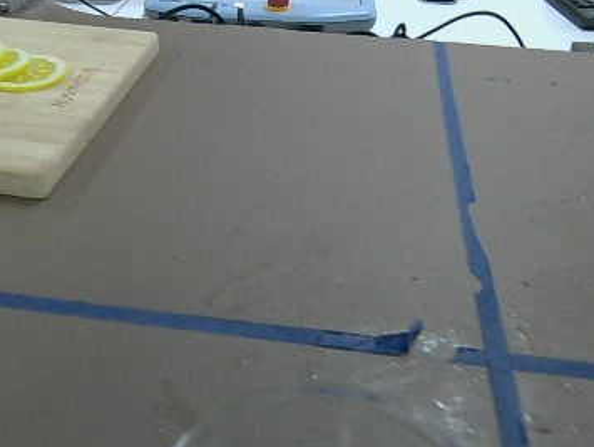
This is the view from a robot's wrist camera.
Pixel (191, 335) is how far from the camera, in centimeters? ~34.7 centimeters
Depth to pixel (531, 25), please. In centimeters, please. ~105.1 centimeters
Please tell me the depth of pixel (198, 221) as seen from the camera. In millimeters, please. ~423 millimeters
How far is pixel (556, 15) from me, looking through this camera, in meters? ~1.092 meters
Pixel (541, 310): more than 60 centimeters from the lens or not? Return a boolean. false
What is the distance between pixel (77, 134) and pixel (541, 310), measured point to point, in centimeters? ~28.0 centimeters
